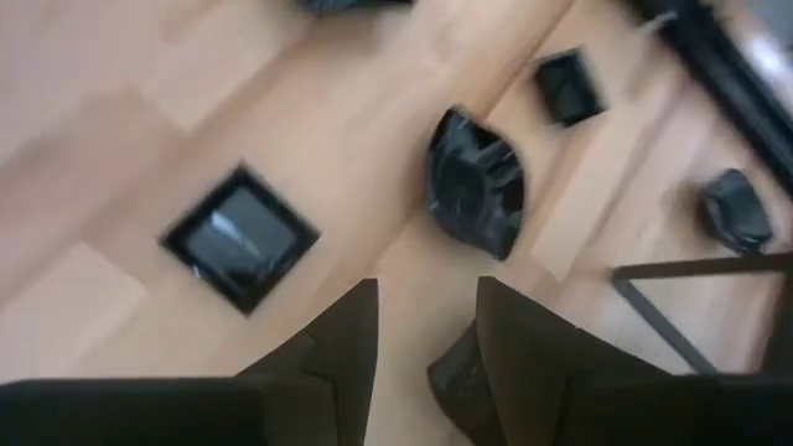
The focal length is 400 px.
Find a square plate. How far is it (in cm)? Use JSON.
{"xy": [239, 238], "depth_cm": 23.0}
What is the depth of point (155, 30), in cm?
23.9
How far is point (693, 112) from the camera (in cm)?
43.3
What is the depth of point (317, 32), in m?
0.278
